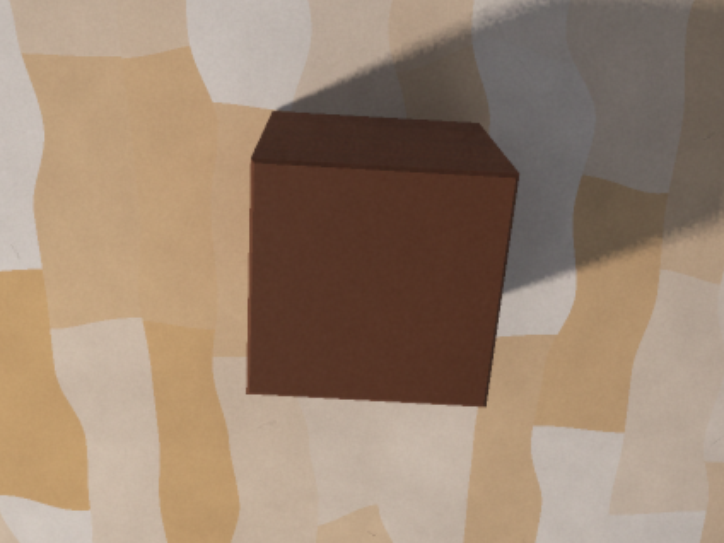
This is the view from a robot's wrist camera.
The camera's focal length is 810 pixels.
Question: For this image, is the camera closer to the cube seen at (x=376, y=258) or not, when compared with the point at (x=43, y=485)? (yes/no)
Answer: Yes

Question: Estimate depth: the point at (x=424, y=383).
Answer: 20.8 centimetres from the camera.

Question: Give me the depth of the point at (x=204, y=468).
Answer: Maybe 29.1 centimetres.

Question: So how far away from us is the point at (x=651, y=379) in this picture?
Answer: Around 28.1 centimetres.

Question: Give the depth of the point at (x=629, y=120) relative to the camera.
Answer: It's roughly 24.8 centimetres from the lens.

